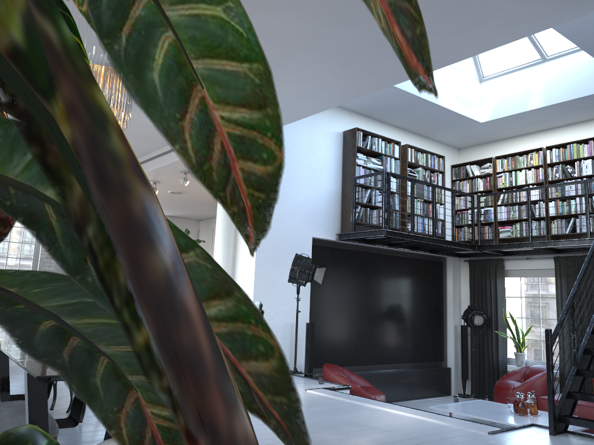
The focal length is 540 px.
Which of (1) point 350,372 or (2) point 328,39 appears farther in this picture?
(1) point 350,372

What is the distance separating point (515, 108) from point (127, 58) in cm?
854

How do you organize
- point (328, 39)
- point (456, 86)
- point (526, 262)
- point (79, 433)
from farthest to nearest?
point (526, 262)
point (456, 86)
point (328, 39)
point (79, 433)

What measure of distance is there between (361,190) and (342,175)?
0.38 meters

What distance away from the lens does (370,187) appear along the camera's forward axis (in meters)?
8.34

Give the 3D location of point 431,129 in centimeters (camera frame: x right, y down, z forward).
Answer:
(233, -161, 931)

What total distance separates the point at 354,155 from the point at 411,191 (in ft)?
3.32

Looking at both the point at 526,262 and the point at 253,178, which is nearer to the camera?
the point at 253,178

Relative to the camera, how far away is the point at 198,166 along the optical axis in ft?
3.10

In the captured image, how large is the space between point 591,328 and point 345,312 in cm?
381

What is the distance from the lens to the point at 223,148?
2.95ft

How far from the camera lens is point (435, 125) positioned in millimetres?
9085

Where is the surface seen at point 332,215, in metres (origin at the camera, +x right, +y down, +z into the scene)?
(0.53, -0.11, 8.11)

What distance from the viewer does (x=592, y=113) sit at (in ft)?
27.0

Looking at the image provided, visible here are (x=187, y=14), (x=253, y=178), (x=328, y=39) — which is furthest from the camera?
(x=328, y=39)

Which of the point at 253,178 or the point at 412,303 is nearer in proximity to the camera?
the point at 253,178

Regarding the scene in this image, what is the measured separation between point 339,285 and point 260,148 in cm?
747

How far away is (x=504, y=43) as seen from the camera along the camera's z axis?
188 inches

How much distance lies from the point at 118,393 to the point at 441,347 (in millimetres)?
9273

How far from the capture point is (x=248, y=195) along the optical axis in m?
0.90

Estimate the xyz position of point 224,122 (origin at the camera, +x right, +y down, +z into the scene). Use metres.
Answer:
(-0.12, -0.16, 0.87)

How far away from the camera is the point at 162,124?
0.92 meters

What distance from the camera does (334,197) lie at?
8167 millimetres
